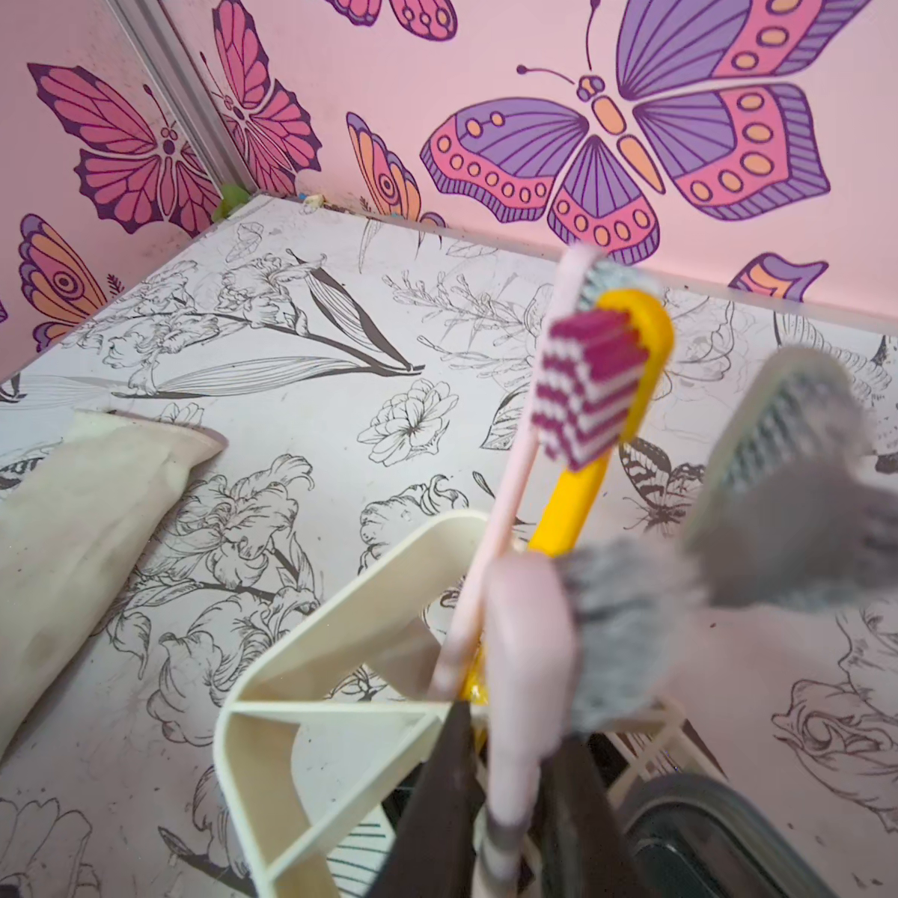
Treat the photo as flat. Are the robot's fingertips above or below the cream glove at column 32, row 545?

The robot's fingertips appear below the cream glove at column 32, row 545 in the photo.

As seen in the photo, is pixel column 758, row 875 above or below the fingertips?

Pixel column 758, row 875 appears below the fingertips in the photo.

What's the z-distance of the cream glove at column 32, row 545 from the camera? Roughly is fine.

12 inches or so.

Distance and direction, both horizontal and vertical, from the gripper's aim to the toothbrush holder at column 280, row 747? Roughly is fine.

You'd go 2 inches to the left and 1 inch down.

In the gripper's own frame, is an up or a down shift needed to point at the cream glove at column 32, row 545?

For pointing at the cream glove at column 32, row 545, the required vertical shift in the gripper's frame is down.

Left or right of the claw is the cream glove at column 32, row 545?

Pretty sure it's left.

